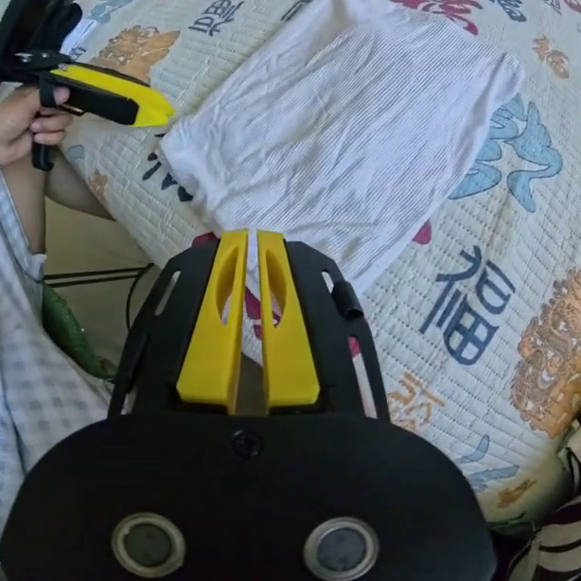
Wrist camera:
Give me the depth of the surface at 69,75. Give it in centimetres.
about 11.3 centimetres
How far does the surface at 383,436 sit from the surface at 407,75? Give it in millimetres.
about 242 millimetres
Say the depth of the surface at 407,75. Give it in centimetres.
about 16.1 centimetres
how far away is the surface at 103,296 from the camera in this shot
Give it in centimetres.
about 76.2 centimetres
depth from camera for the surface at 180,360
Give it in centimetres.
about 6.7 centimetres
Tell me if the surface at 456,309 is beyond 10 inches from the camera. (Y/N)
N
